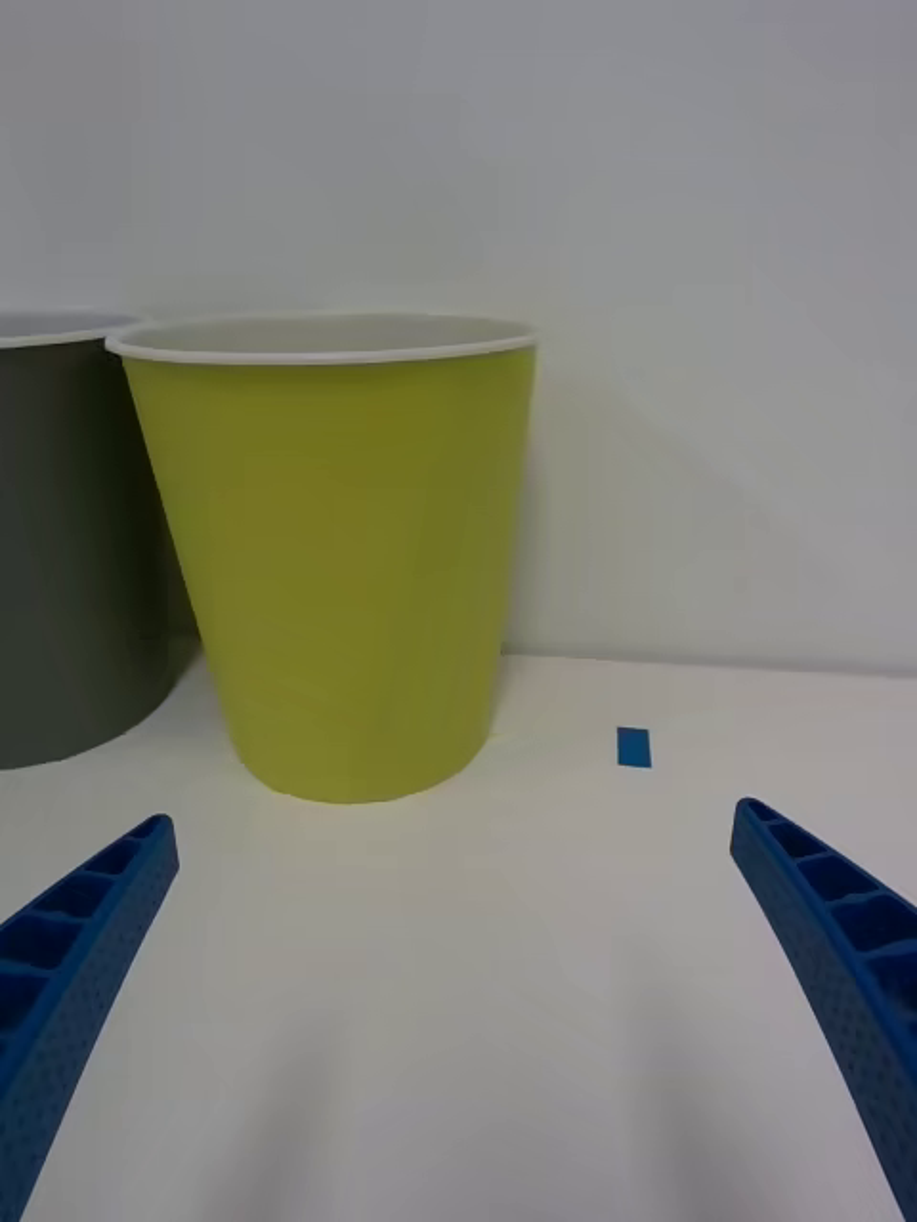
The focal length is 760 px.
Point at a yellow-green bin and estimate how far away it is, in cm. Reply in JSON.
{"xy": [344, 537], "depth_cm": 31.6}
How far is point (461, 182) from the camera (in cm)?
42.2
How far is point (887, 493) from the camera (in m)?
0.47
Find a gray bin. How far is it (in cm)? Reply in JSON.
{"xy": [85, 638], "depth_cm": 40.8}
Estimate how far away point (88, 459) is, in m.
0.37
